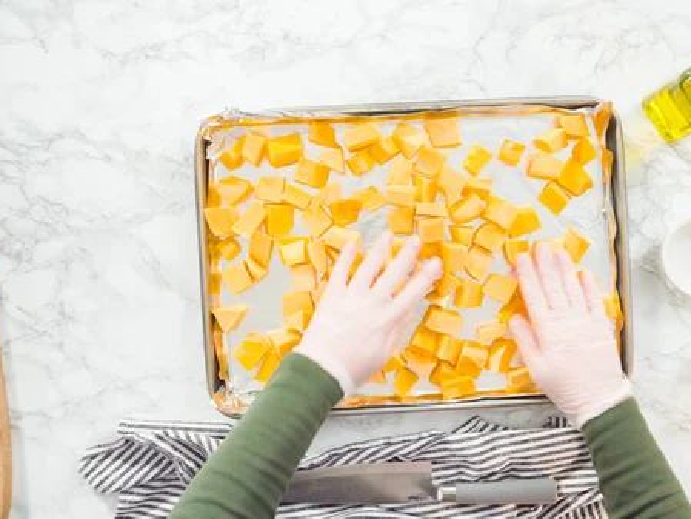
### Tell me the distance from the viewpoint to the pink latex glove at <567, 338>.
1268 millimeters

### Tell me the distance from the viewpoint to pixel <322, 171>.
1275 millimeters

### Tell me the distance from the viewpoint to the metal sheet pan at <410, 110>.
1279 millimeters

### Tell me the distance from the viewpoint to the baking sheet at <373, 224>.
1302 millimeters

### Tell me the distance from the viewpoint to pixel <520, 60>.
1356 millimeters

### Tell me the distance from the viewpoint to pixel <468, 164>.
1275 millimeters

